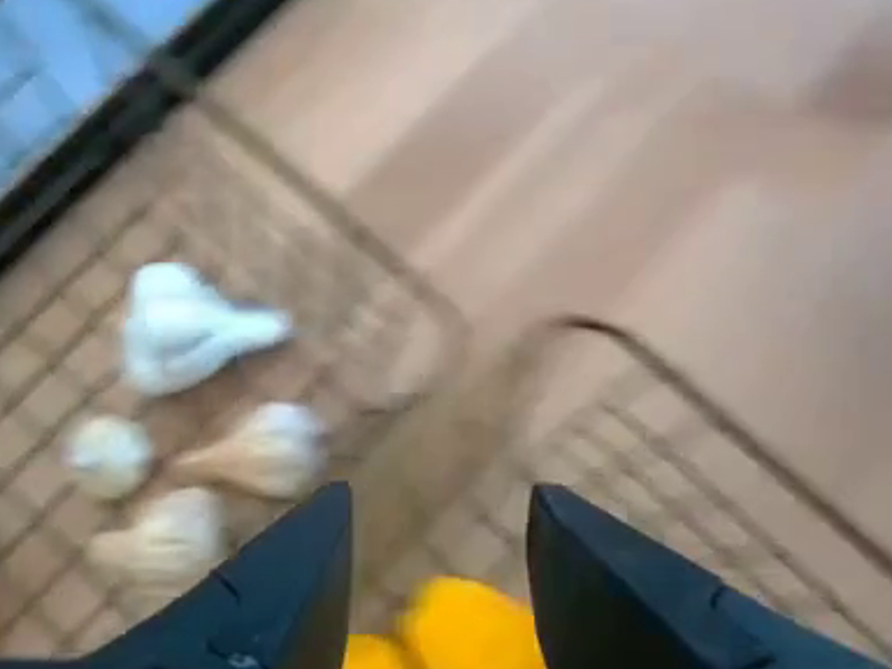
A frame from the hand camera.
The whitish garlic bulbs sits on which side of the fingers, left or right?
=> Left.
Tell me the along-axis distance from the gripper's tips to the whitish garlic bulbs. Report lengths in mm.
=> 212 mm.
